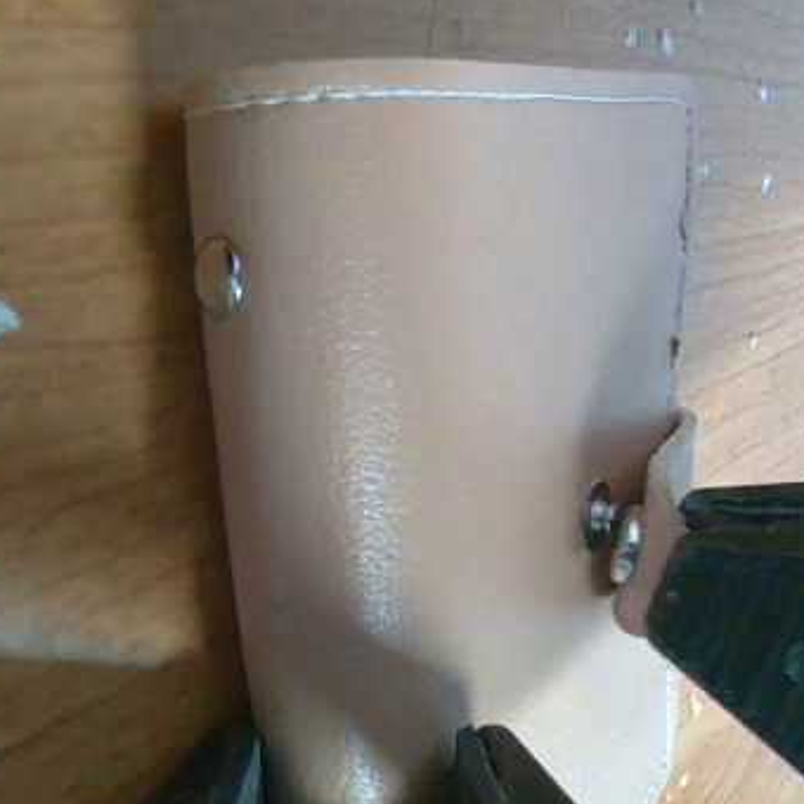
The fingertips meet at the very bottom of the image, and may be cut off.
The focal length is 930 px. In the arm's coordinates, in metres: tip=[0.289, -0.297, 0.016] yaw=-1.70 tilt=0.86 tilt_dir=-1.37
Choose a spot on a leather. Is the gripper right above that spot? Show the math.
Leather: at (443, 355)
Going straight down, the gripper lands at: (350, 786)
Offset right in the image ≈ 0.004 m
Offset up in the image ≈ 0.045 m
Image right, in the arm's axes = (cos(yaw), sin(yaw)) = (cos(-1.70), sin(-1.70)) = (-0.129, -0.992)
Image up, in the arm's axes = (-sin(yaw), cos(yaw)) = (0.992, -0.129)
Move = offset right × image right + offset up × image up = 0.004 × (-0.129, -0.992) + 0.045 × (0.992, -0.129) = (0.044, -0.010) m
New position = tip + move = (0.289, -0.297) + (0.044, -0.010) = (0.333, -0.307) m
Length of the move = √(0.044² + (-0.010)²) = 0.045 m
Lined up (within 0.02 m)? 0.045 ≥ 0.02, so no
